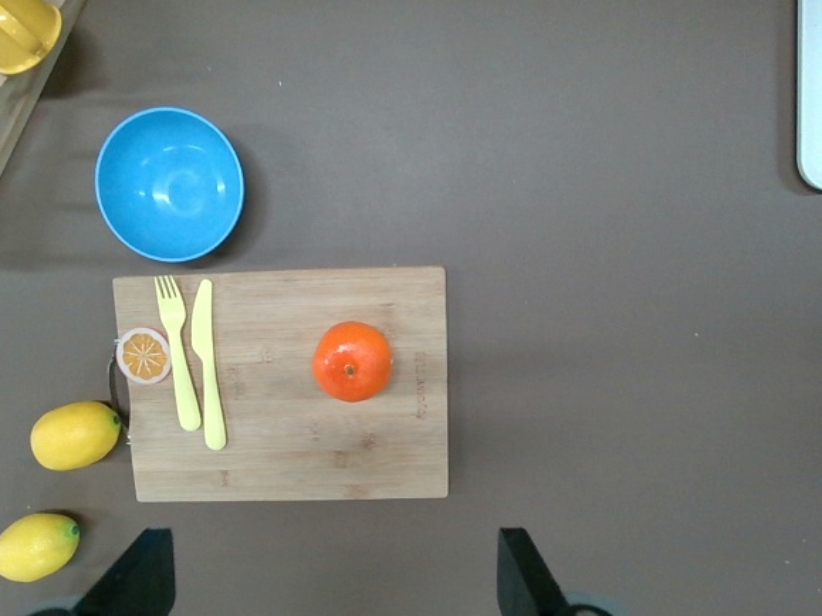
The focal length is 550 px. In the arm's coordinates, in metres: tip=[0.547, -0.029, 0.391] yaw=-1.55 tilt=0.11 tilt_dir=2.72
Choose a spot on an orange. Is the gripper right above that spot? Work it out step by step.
Orange: pixel (354, 355)
Where the gripper would land: (379, 324)
Offset right in the picture ~ -0.020 m
Offset up in the picture ~ -0.018 m
Picture right, in the arm's axes = (cos(yaw), sin(yaw)) = (cos(-1.55), sin(-1.55)) = (0.021, -1.000)
Picture up, in the arm's axes = (-sin(yaw), cos(yaw)) = (1.000, 0.021)
Move = offset right * picture right + offset up * picture up = -0.020 * (0.021, -1.000) + (-0.018) * (1.000, 0.021) = (-0.018, 0.020) m
New position = tip + move = (0.547, -0.029) + (-0.018, 0.020) = (0.529, -0.009) m
Distance to move = sqrt((-0.018)**2 + 0.020**2) = 0.027 m
Lined up (within 0.02 m)? 0.027 >= 0.02, so no
